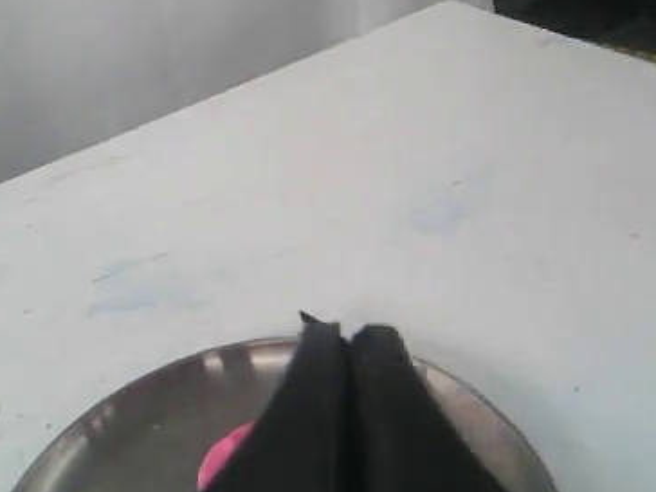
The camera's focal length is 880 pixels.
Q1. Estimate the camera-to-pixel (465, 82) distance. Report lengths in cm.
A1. approximately 80.1 cm

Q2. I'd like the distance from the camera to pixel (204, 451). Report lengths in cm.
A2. approximately 46.5 cm

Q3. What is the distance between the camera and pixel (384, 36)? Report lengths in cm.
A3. approximately 90.2 cm

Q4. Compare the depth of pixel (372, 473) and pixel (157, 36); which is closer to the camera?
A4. pixel (372, 473)

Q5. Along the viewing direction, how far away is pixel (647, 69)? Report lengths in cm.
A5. approximately 79.7 cm

